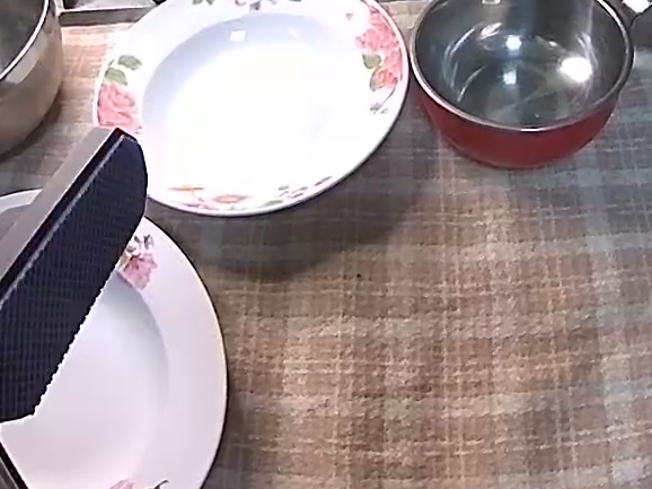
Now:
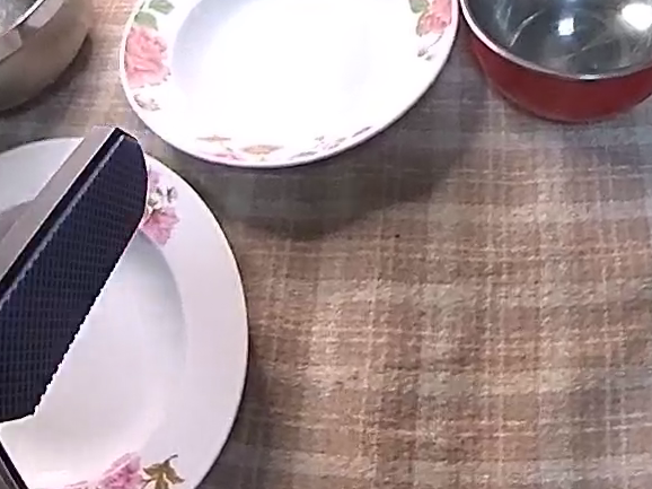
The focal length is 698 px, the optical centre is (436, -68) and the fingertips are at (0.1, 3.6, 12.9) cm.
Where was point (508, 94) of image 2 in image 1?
[456, 143]
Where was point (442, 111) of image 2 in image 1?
[397, 159]
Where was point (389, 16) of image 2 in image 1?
[344, 71]
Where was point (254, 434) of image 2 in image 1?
[235, 459]
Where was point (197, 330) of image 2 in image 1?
[178, 365]
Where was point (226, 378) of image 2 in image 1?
[208, 408]
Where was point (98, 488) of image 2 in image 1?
out of view
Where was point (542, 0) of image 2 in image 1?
[486, 56]
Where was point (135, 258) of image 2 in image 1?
[118, 297]
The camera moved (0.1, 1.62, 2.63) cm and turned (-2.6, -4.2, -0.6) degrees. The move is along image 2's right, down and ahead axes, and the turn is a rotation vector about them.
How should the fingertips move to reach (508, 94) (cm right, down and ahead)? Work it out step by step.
In image 1: (456, 143)
Lens distortion: too large to triangulate
Depth by eye ≈ 32.0 cm
Right of the camera ≈ 3.4 cm
Down from the camera ≈ 7.6 cm
Offset = (right, down, depth) - fingertips = (3.4, 7.6, 32.0) - (0.1, 3.6, 12.9) = (3.3, 4.0, 19.1) cm
Would closing now pinch that exact spot? no
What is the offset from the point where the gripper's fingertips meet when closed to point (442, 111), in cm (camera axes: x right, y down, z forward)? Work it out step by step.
In image 1: (397, 159)
Lens distortion: too large to triangulate
Depth by eye ≈ 34.1 cm
Right of the camera ≈ 0.3 cm
Down from the camera ≈ 8.9 cm
Offset = (right, down, depth) - fingertips = (0.3, 8.9, 34.1) - (0.1, 3.6, 12.9) = (0.2, 5.3, 21.2) cm
Would closing now pinch that exact spot? no
